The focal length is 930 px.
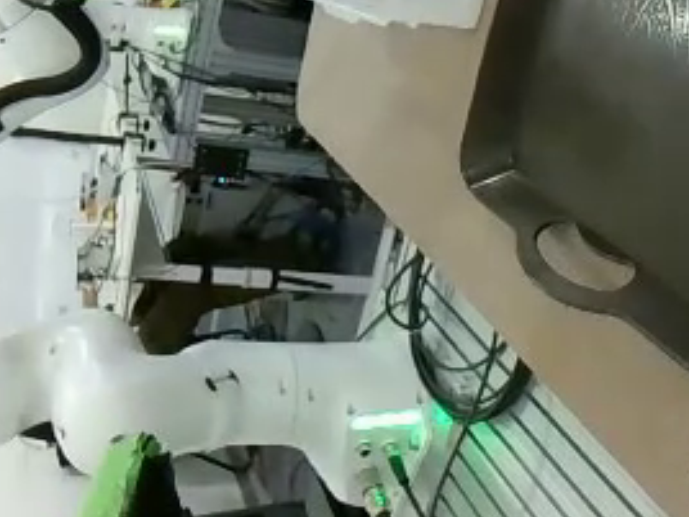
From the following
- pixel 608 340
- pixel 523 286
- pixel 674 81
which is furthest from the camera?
pixel 523 286

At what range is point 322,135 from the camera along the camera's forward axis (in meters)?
0.965

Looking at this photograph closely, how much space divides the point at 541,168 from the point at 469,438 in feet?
1.386

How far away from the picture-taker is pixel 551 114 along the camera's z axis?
560 mm

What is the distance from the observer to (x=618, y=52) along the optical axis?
0.499 m

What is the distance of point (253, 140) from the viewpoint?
2.811 metres

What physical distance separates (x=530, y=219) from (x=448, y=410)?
406mm

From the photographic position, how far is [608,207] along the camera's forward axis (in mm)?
502

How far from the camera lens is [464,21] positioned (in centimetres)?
65.2

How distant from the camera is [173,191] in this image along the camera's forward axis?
2.772 metres

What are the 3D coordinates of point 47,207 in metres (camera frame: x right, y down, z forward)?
(-1.120, -0.187, 3.399)

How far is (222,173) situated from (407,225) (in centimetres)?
196.3

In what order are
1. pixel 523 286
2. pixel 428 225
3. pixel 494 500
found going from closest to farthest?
pixel 523 286 → pixel 428 225 → pixel 494 500

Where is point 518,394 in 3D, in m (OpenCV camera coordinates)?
(0.157, 0.125, 0.837)

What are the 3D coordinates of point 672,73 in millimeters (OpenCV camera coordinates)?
(168, -95, 454)

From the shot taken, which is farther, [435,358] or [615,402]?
[435,358]

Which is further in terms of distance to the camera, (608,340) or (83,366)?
(83,366)

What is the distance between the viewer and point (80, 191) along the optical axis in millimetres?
3374

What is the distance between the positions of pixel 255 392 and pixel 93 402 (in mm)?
162

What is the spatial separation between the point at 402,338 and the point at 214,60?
5.766 feet

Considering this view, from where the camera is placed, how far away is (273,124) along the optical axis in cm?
296.6

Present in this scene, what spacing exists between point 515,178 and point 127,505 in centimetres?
49.8

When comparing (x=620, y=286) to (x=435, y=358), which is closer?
(x=620, y=286)
